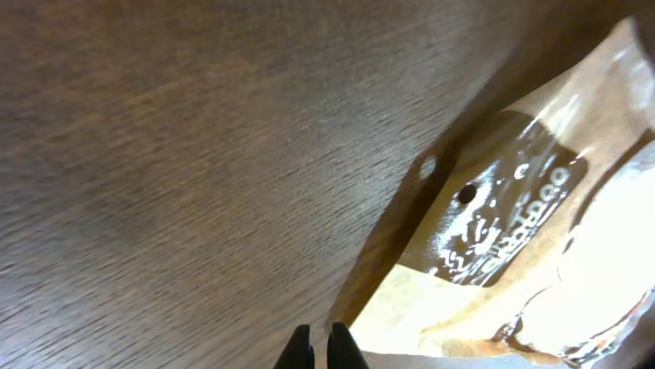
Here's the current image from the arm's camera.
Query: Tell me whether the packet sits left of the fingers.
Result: No.
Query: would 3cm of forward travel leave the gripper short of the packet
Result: Yes.
